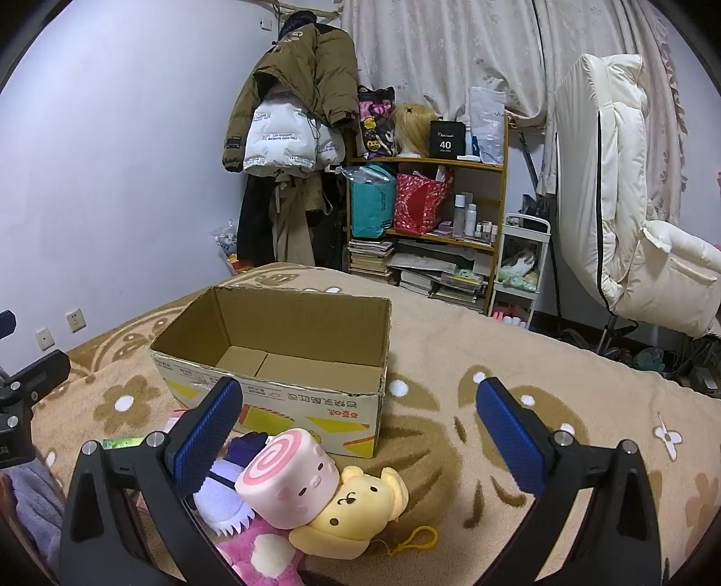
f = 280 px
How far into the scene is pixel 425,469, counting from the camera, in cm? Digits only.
24.3
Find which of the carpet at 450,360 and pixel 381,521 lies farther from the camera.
carpet at 450,360
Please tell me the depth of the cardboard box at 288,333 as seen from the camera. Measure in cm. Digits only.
36.5
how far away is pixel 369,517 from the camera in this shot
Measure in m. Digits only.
0.167
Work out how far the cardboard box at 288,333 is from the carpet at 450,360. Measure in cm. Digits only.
23.9
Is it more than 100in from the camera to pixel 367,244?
No.
